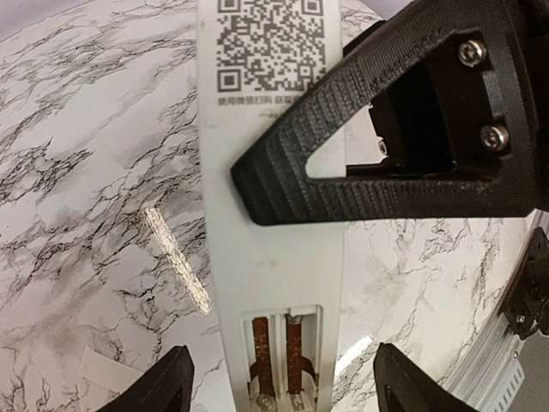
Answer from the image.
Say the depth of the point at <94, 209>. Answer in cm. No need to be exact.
21 cm
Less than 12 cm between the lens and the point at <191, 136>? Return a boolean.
False
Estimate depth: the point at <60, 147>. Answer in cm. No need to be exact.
22 cm
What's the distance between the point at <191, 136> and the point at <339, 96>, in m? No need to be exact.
0.23 m
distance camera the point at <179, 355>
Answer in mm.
85 mm
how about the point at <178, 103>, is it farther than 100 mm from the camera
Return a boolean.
True
